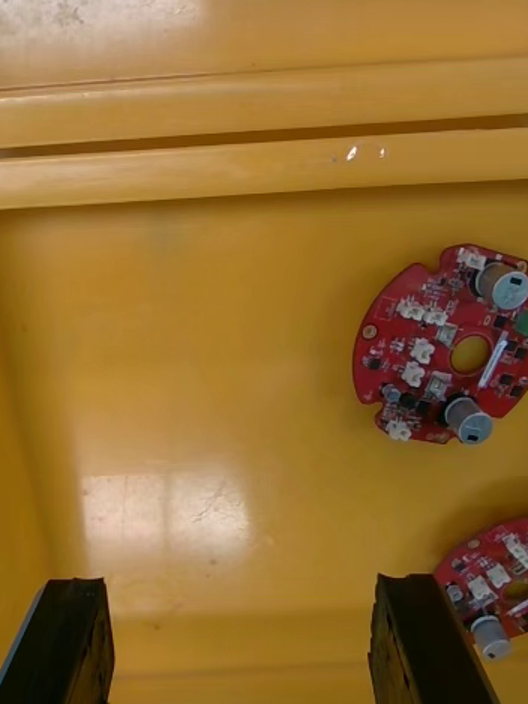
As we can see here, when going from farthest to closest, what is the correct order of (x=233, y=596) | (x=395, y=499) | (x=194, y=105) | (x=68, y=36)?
(x=233, y=596) → (x=395, y=499) → (x=68, y=36) → (x=194, y=105)

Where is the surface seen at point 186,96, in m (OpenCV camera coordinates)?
(-0.022, -0.074, 0.165)

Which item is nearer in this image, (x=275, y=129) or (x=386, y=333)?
(x=275, y=129)

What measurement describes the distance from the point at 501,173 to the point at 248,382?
0.458 feet

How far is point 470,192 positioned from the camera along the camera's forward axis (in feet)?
0.79

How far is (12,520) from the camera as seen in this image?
0.28 meters

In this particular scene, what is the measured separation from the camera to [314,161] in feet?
0.57

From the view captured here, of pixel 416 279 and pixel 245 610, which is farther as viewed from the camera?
pixel 245 610

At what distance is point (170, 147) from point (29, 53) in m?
0.09

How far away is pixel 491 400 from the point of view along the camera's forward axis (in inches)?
10.80

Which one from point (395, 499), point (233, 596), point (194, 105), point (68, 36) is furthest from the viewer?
point (233, 596)

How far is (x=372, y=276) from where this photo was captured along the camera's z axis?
253 mm

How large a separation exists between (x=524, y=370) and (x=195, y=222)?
0.16 metres

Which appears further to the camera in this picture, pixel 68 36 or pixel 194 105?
pixel 68 36

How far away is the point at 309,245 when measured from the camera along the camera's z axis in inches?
9.71

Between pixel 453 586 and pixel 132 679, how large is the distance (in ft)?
0.60

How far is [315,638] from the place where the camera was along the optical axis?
0.33 meters

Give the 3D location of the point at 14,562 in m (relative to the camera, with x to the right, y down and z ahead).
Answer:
(-0.117, 0.098, 0.277)

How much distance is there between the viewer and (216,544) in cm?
30.5

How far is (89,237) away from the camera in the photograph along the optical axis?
0.24 metres

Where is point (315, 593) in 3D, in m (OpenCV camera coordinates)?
(0.027, 0.127, 0.318)

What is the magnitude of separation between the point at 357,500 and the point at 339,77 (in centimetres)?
20.2

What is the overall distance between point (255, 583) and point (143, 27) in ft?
0.87
